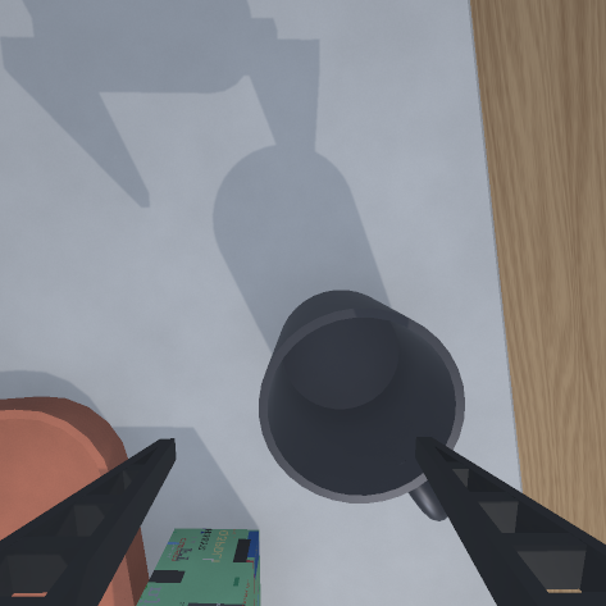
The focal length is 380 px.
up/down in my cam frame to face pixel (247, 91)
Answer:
Up
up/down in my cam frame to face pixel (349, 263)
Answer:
Up
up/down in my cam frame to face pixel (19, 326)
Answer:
Up
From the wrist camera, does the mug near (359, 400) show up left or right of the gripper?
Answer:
Right
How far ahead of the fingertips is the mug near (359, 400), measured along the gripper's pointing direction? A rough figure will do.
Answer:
9 centimeters
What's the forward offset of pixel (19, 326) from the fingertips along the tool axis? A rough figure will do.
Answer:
11 centimeters
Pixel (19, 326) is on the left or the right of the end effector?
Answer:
Left
